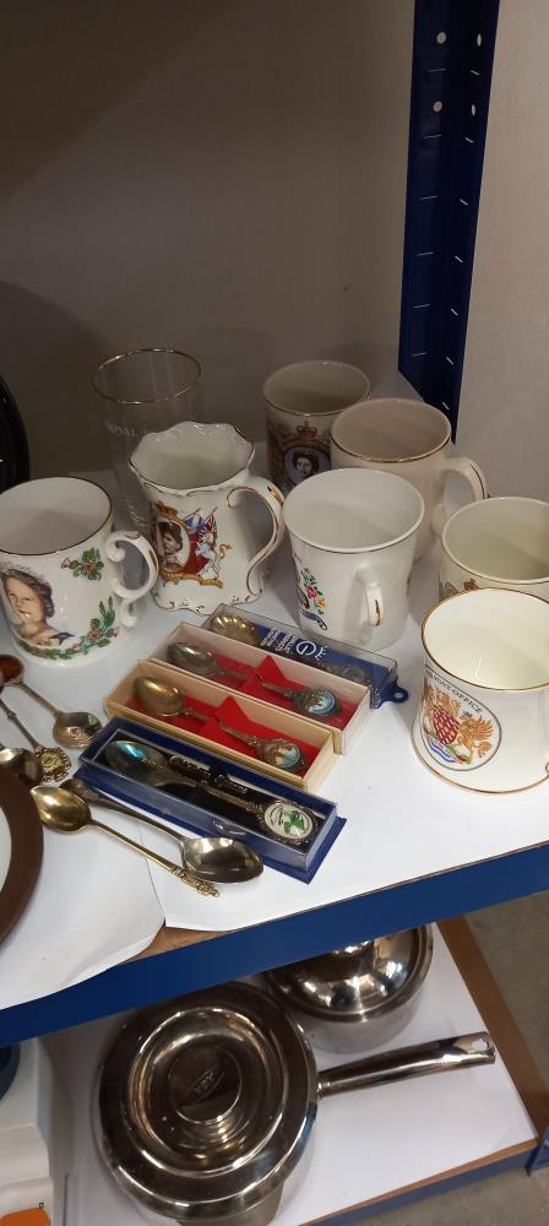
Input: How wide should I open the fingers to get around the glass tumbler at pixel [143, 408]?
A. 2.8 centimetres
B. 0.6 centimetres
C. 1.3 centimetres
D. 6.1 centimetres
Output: D
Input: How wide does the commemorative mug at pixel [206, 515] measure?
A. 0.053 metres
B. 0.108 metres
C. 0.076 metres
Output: B
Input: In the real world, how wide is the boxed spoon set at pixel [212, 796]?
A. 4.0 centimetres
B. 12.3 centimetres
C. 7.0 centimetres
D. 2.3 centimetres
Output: A
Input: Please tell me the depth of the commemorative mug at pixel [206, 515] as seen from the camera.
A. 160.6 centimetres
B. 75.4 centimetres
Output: B
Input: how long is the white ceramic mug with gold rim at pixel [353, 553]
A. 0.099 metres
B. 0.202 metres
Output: A
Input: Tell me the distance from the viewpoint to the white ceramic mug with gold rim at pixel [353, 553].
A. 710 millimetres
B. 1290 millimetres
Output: A
